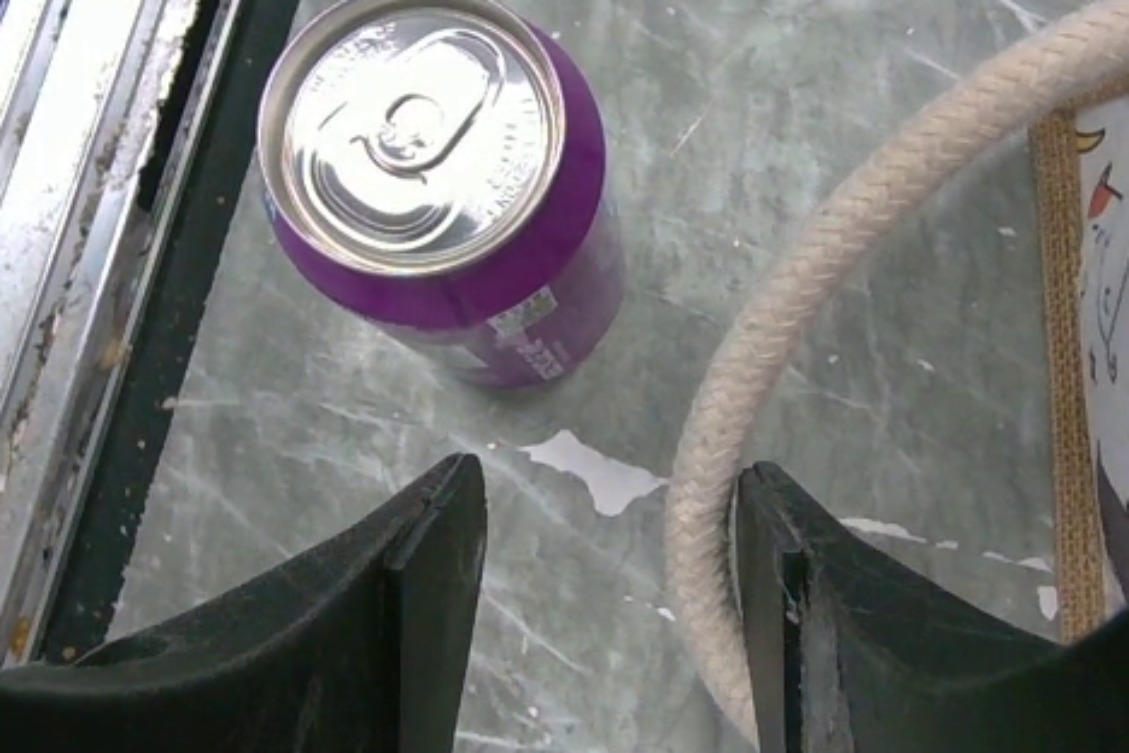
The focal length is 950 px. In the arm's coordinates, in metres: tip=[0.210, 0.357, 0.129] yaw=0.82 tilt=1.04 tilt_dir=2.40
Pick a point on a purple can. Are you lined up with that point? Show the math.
Purple can: pixel (430, 138)
Where the gripper would land if it went straight down: (644, 491)
Error right in the picture ≈ -0.034 m
Error up in the picture ≈ 0.057 m
Picture right, in the arm's axes = (cos(yaw), sin(yaw)) = (cos(0.82), sin(0.82)) = (0.682, 0.731)
Picture up, in the arm's axes = (-sin(yaw), cos(yaw)) = (-0.731, 0.682)
Move = error right * picture right + error up * picture up = -0.034 * (0.682, 0.731) + 0.057 * (-0.731, 0.682) = (-0.065, 0.014) m
Target = tip + move = (0.210, 0.357) + (-0.065, 0.014) = (0.145, 0.371) m
Length of the move = sqrt((-0.065)^2 + 0.014^2) = 0.066 m
Lined up (within 0.02 m)? 0.066 >= 0.02, so no
